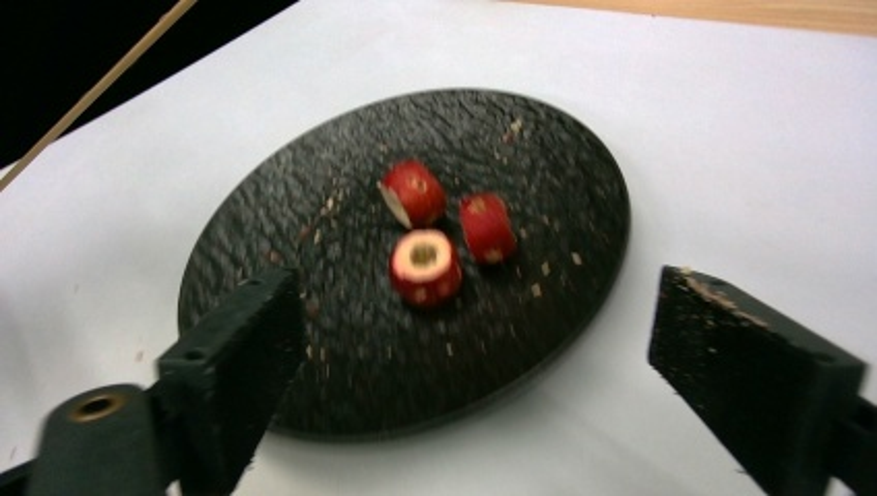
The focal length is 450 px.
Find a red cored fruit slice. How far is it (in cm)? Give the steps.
Pixel: (425, 259)
Edges: (426, 230), (426, 306)
Size in pixels = 306 - 230 = 76 px
Real size ≈ 3.2 cm
Depth = focal length * real size / size in pixels = 450 * 3.2 / 76 = 18.9 cm
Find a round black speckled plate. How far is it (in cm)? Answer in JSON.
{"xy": [404, 366], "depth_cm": 16.7}
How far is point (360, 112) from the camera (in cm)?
27.7
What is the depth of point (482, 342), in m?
0.165
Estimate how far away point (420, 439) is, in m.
0.163
